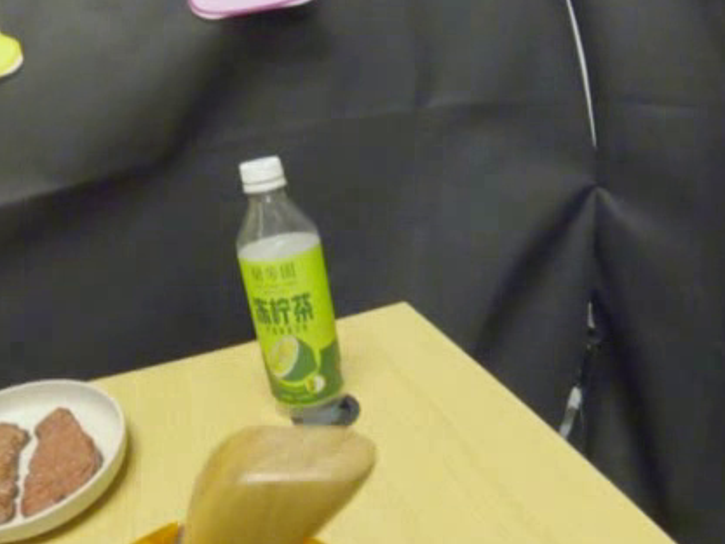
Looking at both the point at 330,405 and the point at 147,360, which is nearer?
the point at 330,405

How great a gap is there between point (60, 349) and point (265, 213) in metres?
0.411

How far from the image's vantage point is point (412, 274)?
2.459 feet

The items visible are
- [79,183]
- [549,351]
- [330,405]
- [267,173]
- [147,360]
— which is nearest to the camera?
[267,173]

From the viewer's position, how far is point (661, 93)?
64.5 centimetres

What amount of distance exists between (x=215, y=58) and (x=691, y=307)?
72.6cm

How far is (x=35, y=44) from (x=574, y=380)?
1.000 metres

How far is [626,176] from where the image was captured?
0.747 metres

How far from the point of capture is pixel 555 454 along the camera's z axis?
33.5 cm

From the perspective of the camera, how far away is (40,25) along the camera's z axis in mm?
499

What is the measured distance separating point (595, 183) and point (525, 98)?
187 mm

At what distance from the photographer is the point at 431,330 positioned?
0.510 m

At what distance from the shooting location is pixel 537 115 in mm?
750

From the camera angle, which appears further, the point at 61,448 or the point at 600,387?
the point at 600,387

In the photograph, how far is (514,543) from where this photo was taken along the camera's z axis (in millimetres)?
269

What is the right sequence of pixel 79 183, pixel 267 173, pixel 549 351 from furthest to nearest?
1. pixel 549 351
2. pixel 79 183
3. pixel 267 173

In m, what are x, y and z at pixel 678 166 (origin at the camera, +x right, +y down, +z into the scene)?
(0.444, -0.166, 0.663)

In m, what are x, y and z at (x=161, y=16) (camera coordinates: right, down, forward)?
(-0.210, -0.340, 0.548)

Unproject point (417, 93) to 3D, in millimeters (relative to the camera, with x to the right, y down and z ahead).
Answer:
(80, -259, 685)

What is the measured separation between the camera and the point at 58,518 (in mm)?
293

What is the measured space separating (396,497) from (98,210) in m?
0.481

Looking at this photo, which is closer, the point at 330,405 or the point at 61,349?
the point at 330,405

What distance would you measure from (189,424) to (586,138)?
714mm
